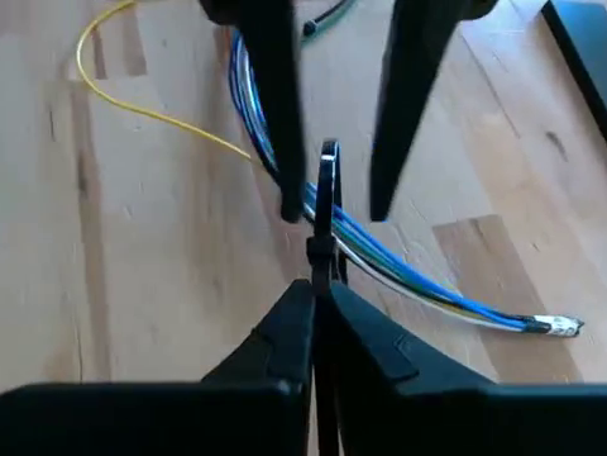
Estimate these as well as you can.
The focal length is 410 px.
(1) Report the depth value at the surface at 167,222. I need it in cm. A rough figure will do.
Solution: 19 centimetres
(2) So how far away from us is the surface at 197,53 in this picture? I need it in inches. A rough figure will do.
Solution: 9 inches
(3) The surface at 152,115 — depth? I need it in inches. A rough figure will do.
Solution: 9 inches
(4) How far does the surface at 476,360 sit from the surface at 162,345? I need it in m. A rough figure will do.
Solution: 0.14 metres
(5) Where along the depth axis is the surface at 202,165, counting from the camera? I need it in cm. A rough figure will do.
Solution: 21 centimetres
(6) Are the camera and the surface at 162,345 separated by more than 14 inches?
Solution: nope
